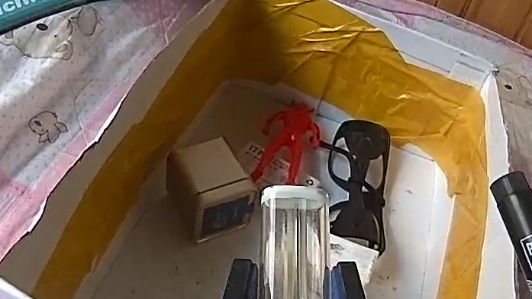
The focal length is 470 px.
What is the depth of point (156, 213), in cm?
32.4
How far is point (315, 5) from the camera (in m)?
0.366
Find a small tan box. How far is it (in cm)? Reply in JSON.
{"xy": [210, 188], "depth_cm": 30.3}
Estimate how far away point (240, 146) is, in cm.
38.7
